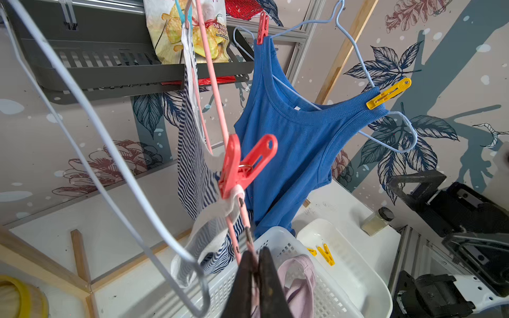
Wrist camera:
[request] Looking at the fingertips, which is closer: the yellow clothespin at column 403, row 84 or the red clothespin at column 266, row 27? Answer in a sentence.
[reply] Relative to the fingertips, the closer of the yellow clothespin at column 403, row 84 and the red clothespin at column 266, row 27 is the yellow clothespin.
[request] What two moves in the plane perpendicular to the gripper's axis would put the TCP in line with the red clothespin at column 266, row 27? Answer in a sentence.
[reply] The sideways and vertical offset from the gripper's axis to the red clothespin at column 266, row 27 is 2.5 cm right and 14.0 cm up.
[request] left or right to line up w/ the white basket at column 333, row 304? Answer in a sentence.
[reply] Horizontally, the white basket at column 333, row 304 is offset from the gripper to the right.
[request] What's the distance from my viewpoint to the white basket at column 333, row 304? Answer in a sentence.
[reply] Judging by eye, the white basket at column 333, row 304 is 38.6 cm from the camera.
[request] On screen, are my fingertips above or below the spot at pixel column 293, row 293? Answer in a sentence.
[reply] In the image, the fingertips are above the spot at pixel column 293, row 293.
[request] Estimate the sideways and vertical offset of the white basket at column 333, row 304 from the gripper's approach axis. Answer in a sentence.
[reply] The alignment correction needed for the white basket at column 333, row 304 in the tool frame is 17.3 cm right and 35.5 cm down.
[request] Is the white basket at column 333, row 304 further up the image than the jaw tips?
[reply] No.
